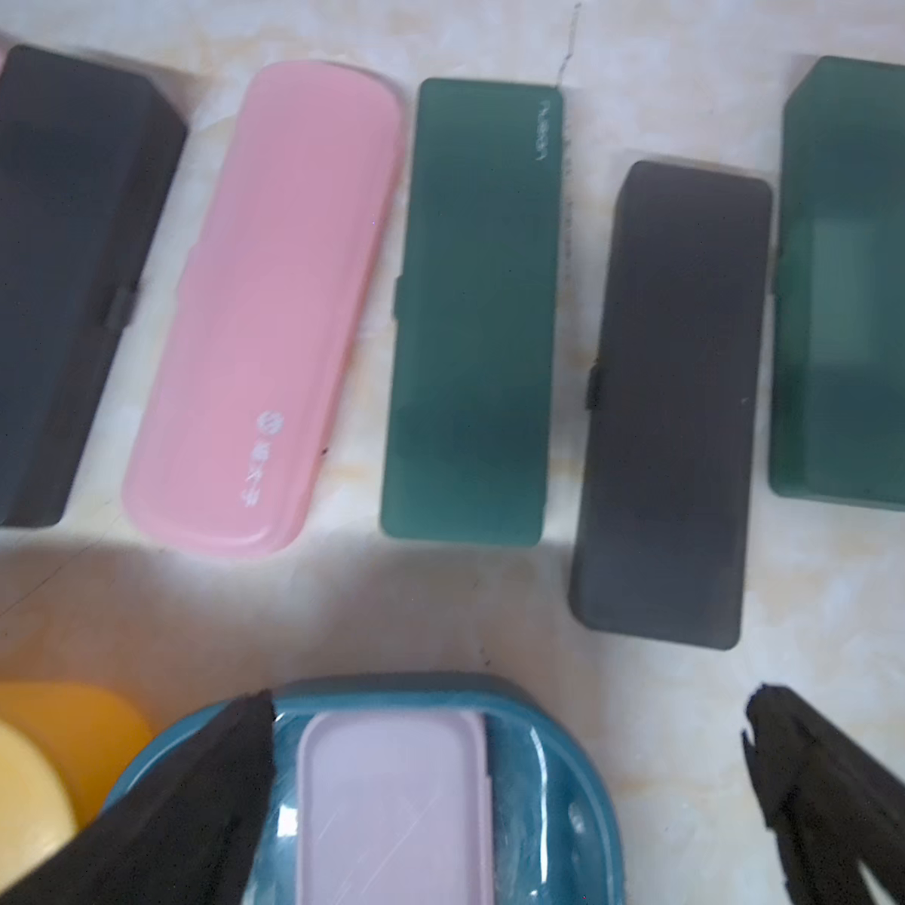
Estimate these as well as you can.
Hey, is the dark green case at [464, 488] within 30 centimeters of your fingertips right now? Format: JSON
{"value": true}
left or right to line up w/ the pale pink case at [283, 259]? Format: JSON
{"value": "left"}
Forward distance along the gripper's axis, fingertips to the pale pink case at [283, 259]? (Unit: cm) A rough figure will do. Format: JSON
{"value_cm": 19}
